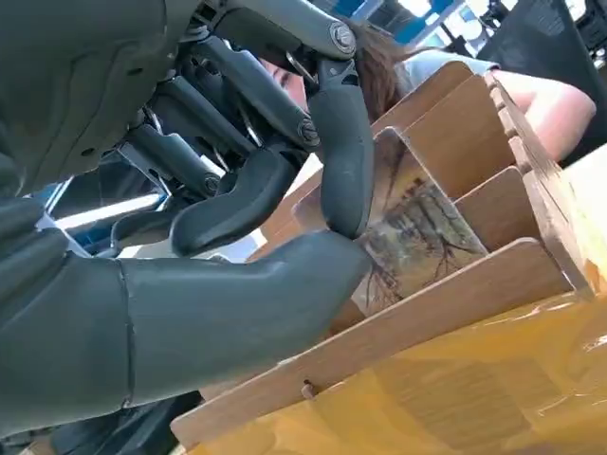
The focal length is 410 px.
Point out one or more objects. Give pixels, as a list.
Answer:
- card (418, 237)

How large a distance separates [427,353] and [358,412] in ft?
0.132

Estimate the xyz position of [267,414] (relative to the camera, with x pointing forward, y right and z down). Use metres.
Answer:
(0.172, -0.015, 0.079)

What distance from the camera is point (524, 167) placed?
121 millimetres

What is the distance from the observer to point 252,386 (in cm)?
16.9

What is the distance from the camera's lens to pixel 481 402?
11.9 cm

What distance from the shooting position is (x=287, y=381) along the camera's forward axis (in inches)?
6.24

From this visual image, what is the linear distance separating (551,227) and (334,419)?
0.338ft

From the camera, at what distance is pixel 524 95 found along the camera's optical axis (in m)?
0.551

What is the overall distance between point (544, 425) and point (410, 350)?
0.138 feet

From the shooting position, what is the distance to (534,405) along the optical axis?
0.111m

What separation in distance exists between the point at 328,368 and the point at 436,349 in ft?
0.139

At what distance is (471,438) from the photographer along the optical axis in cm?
12.6

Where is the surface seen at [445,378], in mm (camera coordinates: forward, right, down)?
(122, 43, 46)

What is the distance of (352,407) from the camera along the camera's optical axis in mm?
145
